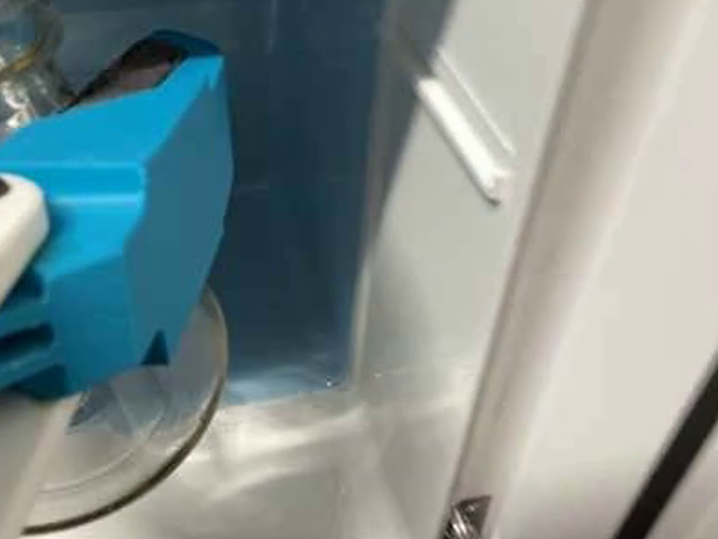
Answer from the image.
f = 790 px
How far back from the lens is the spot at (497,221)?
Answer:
0.162m
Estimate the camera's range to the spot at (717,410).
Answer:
0.148m
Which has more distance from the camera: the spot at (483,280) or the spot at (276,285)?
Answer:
the spot at (276,285)
